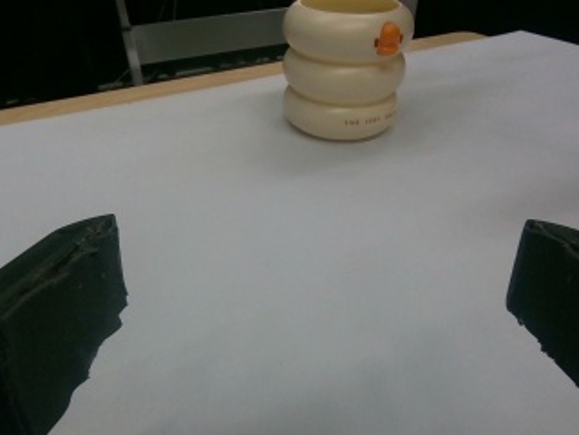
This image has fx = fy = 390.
Q: What depth does the camera see point (409, 238) at (inches)? A rough figure will do. Leave out the unit.
A: 10
Q: Find the real distance, not the image one, between point (129, 290) and point (576, 115). I need it in inches. A rough figure will do. Leave out the unit.
A: 17
Q: Depth of point (576, 115) from the viewer (inches)? A rough figure will do. Leave out the unit.
A: 15
Q: Who is nearer to the camera, point (199, 392) or point (129, 290)?
A: point (199, 392)
Q: How far does the camera sit from point (131, 29) (inches)? A rough figure will do. Leave out the unit.
A: 59
Q: Checking: how far is point (348, 270) from my camera right now (inches)? A rough figure will do. Leave out the unit.
A: 9
Q: Determine whether point (62, 334) is located at a distance greater than 4 inches from the camera. Answer yes or no.
A: no
